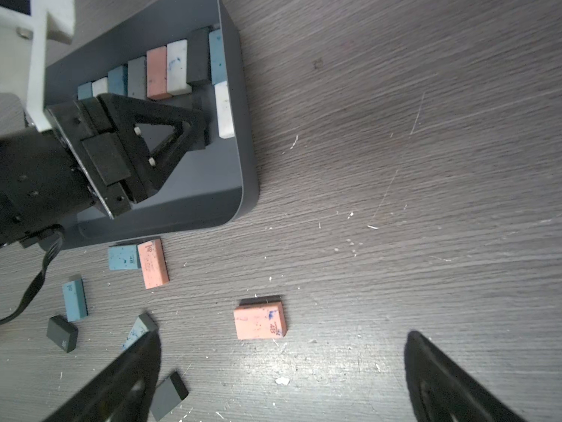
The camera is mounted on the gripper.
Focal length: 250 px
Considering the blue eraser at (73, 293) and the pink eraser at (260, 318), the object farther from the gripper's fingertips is the blue eraser.
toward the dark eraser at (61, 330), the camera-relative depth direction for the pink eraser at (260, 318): farther
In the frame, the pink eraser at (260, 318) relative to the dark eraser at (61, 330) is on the right.
